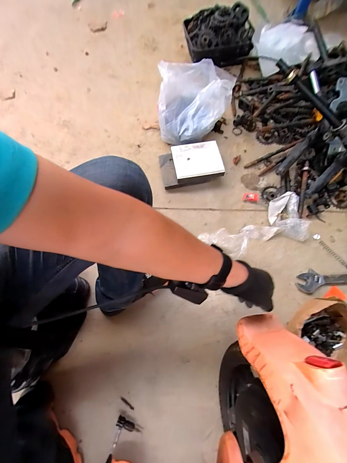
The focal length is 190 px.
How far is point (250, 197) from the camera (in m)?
0.745
